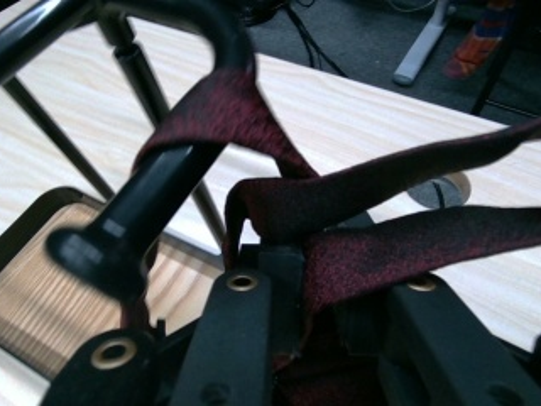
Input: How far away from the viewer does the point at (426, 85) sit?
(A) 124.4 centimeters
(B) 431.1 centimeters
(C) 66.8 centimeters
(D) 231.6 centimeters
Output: (A) 124.4 centimeters
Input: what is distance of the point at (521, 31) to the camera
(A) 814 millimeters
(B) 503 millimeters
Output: (A) 814 millimeters
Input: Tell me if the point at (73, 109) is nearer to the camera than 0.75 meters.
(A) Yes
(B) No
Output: (A) Yes
